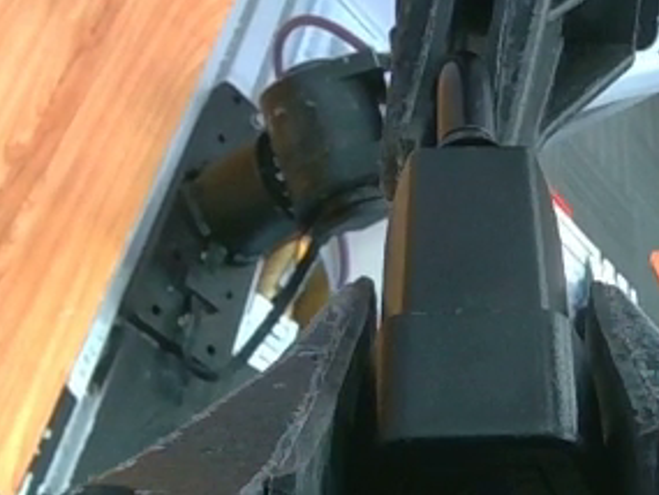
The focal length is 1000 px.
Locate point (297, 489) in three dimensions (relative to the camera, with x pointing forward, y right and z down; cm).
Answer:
(7.8, -0.2, 1.8)

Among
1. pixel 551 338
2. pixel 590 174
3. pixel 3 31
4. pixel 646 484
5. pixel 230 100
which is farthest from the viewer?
pixel 590 174

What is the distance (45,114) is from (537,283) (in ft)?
1.601

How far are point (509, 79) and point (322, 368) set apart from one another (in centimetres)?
7.5

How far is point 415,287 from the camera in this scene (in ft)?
0.371

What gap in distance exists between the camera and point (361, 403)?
0.108 m

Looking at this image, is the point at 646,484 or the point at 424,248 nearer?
the point at 646,484

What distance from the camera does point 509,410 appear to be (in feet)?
0.311

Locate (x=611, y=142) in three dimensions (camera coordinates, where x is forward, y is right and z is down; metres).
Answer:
(3.679, 1.074, -0.397)

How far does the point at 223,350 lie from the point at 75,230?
0.105m

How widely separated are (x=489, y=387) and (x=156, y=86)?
0.556 metres

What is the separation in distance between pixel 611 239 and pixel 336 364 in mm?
3347

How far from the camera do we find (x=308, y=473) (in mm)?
83

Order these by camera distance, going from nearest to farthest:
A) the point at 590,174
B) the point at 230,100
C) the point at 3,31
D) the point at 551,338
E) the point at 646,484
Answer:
1. the point at 646,484
2. the point at 551,338
3. the point at 3,31
4. the point at 230,100
5. the point at 590,174

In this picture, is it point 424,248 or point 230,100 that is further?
point 230,100

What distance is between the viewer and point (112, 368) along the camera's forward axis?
537 millimetres

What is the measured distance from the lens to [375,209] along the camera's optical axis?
546mm

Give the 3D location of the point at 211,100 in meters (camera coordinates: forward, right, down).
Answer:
(0.661, -0.073, -0.095)

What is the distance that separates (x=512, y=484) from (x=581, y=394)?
17mm

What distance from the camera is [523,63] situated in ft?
0.531

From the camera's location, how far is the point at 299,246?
2.203ft

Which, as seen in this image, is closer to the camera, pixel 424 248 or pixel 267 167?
pixel 424 248

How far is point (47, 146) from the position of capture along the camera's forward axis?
21.85 inches
